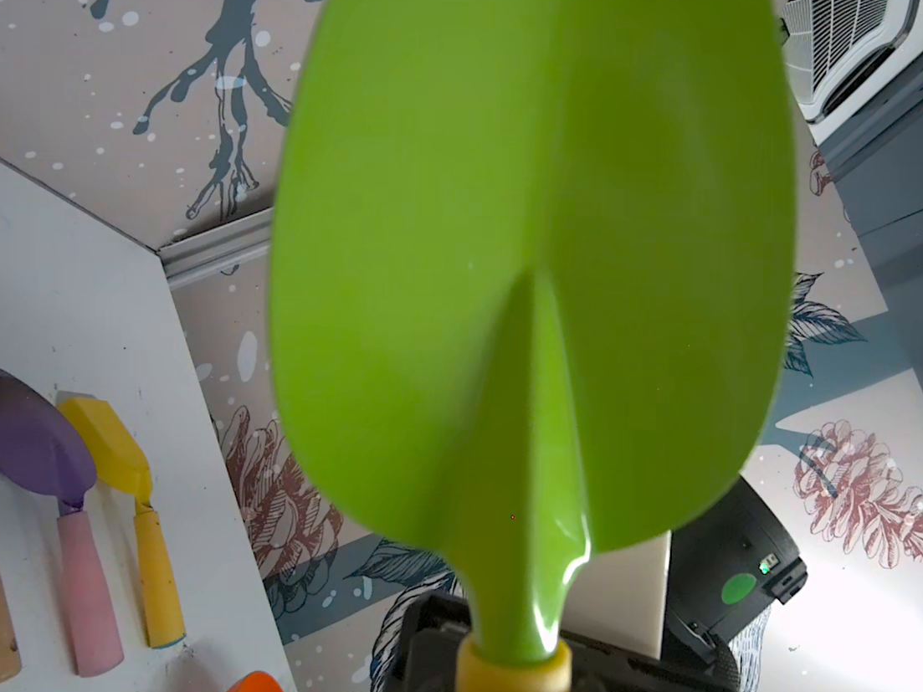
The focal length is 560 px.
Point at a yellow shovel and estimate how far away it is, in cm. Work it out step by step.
Position in the image: (123, 464)
Edge pixels: (89, 398), (181, 639)
Apparent span = √((181 - 89)² + (639 - 398)²) = 258 px
Actual span ≈ 20.0 cm
Distance from the camera = focal length · actual span / apparent span = 560 · 20.0 / 258 = 43.4 cm
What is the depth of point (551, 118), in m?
0.063
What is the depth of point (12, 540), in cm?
36.4
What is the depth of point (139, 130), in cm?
58.8
